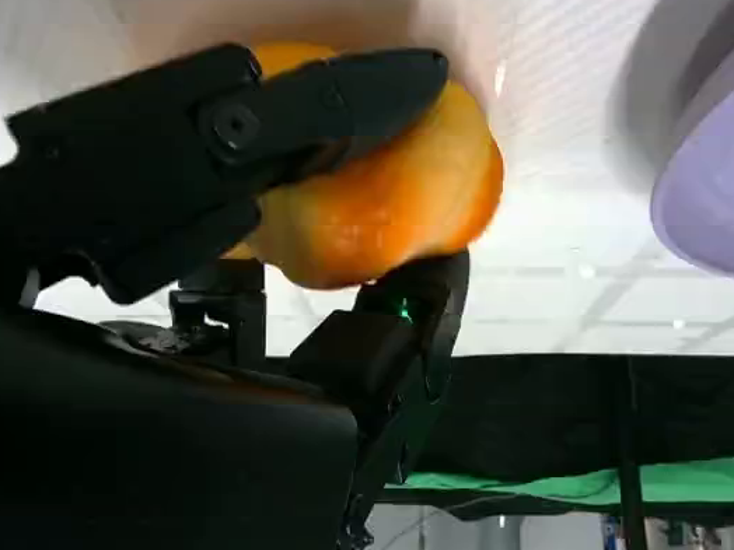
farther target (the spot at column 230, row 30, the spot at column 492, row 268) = spot at column 492, row 268
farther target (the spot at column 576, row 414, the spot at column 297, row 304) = spot at column 576, row 414
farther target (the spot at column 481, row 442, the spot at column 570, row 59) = spot at column 481, row 442
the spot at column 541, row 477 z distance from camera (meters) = 0.659
